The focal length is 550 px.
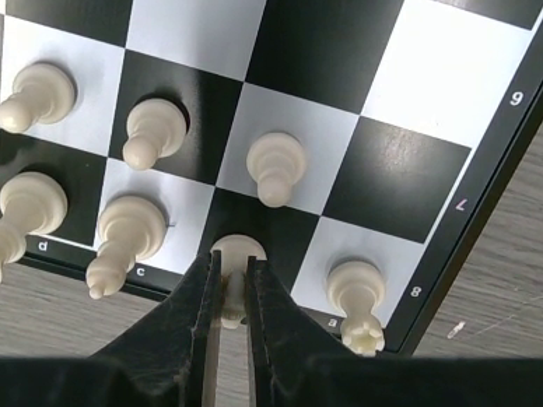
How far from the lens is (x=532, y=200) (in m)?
0.173

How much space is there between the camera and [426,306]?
0.566ft

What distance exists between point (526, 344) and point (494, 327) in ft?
0.048

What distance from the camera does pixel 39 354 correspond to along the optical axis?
0.211 meters

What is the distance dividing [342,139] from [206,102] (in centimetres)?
3.7

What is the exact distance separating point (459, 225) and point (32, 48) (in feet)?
0.415

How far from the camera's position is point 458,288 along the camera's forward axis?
7.45 inches

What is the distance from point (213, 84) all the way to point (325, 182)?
4.1 centimetres

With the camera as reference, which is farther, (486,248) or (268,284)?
(486,248)

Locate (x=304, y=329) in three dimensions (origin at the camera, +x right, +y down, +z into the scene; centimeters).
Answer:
(0.6, 2.2, 9.5)

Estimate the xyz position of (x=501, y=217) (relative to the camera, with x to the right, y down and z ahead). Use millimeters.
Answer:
(72, 4, 176)

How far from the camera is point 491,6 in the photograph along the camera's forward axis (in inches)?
5.18

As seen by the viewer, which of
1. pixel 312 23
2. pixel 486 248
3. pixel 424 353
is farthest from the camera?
pixel 424 353

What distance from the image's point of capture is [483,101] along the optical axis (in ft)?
0.467

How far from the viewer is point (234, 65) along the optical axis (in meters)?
0.139

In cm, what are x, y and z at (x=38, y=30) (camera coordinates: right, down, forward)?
(-5.9, -4.4, 13.6)

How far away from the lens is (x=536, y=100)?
0.141 metres

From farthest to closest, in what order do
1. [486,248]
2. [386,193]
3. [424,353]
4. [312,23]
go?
1. [424,353]
2. [486,248]
3. [386,193]
4. [312,23]

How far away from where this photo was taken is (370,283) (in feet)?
0.529

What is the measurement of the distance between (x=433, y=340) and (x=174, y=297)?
12.1 cm

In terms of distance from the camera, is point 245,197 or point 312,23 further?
point 245,197

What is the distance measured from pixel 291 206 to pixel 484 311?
3.35 inches
